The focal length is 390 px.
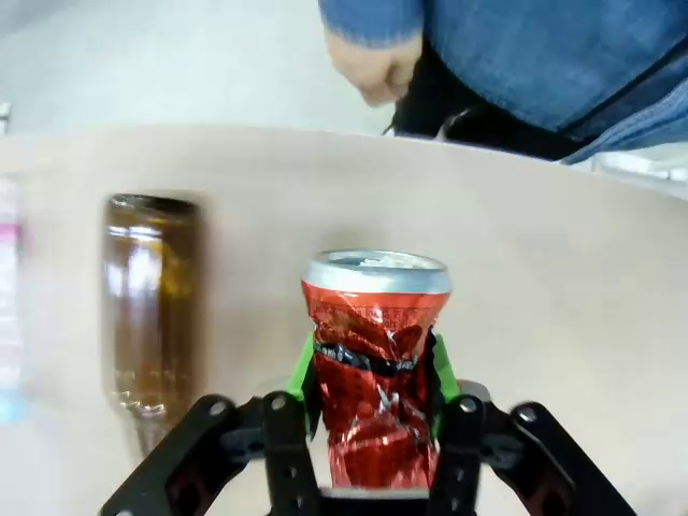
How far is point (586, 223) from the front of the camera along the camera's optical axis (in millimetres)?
219

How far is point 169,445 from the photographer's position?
0.087m

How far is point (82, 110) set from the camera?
1.001m

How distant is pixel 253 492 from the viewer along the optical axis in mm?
233

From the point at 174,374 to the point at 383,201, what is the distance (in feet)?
0.483

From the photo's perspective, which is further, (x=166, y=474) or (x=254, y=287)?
(x=254, y=287)

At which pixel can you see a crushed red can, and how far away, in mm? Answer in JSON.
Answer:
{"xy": [376, 360], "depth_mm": 119}

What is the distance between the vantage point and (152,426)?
18.7 centimetres

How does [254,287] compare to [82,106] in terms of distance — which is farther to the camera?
[82,106]

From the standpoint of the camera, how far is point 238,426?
10.2cm

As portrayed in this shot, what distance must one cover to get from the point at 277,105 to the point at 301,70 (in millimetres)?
126

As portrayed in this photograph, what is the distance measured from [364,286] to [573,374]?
0.202 metres

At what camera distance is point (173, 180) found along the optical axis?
0.704ft

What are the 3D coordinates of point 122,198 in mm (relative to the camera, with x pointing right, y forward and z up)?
(-108, 166, 32)

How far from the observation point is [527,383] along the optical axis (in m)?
0.229

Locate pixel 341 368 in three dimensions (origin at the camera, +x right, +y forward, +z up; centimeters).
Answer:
(-0.1, 12.3, -3.4)

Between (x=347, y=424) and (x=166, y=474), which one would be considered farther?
(x=347, y=424)

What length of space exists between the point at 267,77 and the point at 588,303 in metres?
1.033
